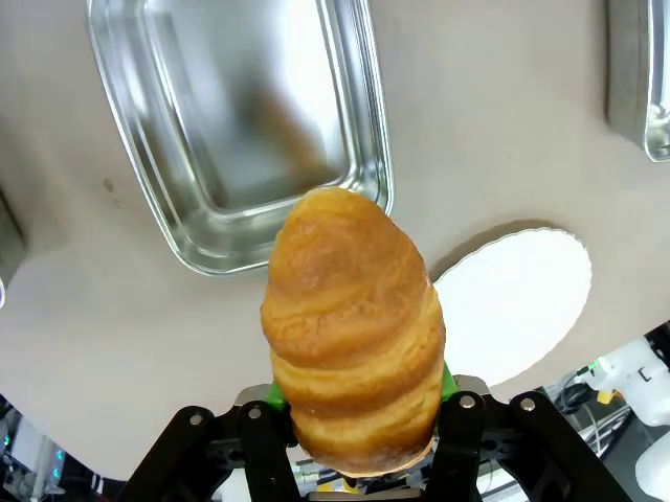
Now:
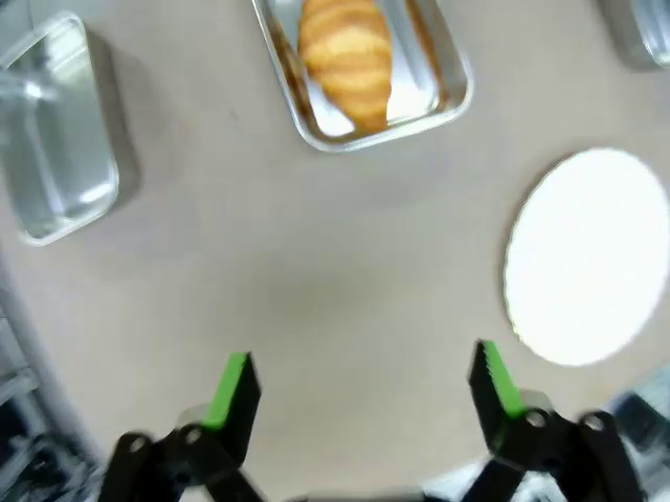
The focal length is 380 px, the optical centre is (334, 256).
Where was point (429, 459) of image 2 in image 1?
hidden
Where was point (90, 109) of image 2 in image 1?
out of view
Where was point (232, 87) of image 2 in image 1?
[103, 152]
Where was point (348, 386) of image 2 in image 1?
hidden
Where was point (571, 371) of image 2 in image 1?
hidden
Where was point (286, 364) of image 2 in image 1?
[190, 390]
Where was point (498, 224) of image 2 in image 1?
hidden
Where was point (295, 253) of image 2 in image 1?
[189, 315]
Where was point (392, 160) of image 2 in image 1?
hidden
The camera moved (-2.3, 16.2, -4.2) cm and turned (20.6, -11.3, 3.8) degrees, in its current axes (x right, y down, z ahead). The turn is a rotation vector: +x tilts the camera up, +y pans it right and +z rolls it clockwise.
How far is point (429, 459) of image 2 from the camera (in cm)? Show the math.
In image 1: hidden, so can't triangulate
Depth ≈ 37.5 cm
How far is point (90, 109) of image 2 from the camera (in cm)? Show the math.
In image 1: out of view, so can't triangulate
Depth ≈ 27.8 cm
